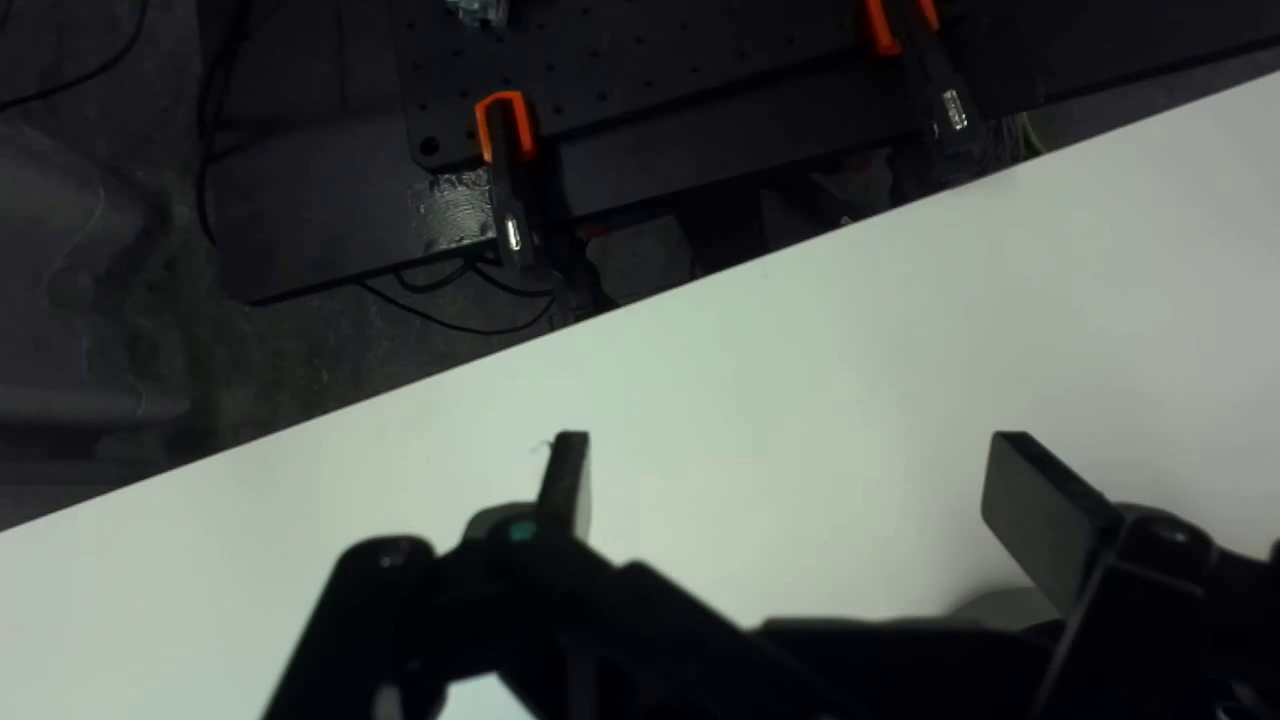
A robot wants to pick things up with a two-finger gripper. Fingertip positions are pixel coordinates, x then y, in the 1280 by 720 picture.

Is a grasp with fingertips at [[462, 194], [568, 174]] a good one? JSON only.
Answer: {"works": true}

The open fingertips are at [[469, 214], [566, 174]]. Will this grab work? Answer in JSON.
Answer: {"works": true}

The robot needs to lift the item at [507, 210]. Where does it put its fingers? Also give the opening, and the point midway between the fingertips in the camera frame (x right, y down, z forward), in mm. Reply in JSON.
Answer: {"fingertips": [[485, 201], [553, 184]], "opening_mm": 39, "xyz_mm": [-66, -91, 391]}

